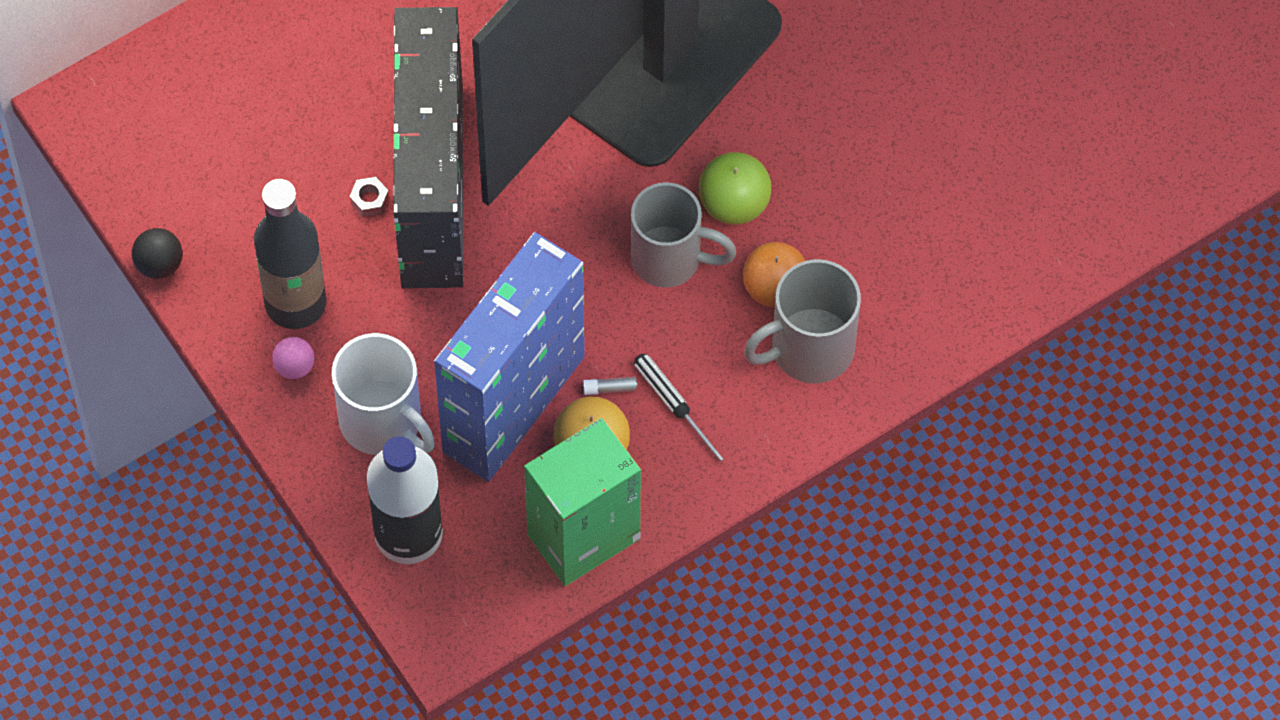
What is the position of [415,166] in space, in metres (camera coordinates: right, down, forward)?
(-0.210, -0.181, 4.253)

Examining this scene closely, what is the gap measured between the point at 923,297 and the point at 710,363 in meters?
0.217

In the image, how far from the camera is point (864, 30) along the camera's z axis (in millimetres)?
4501

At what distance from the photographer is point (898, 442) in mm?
5350

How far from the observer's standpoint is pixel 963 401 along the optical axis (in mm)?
5372

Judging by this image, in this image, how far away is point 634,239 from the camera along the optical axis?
4.332 metres

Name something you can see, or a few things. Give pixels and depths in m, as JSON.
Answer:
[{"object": "box", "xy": [428, 147], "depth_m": 4.261}, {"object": "bottle", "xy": [404, 502], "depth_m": 4.139}]

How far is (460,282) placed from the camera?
4.373 metres

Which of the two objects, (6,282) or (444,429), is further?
(6,282)

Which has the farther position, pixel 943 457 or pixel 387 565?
pixel 943 457

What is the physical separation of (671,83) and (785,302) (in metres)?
0.279

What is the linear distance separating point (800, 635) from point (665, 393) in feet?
3.229

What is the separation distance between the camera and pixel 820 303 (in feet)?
14.299

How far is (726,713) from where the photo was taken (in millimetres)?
5210

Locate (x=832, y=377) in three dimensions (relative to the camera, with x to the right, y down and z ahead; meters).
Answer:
(0.184, 0.017, 4.340)

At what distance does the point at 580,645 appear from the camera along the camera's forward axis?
17.202 feet

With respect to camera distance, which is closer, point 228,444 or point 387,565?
point 387,565

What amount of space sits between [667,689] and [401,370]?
102.6 cm
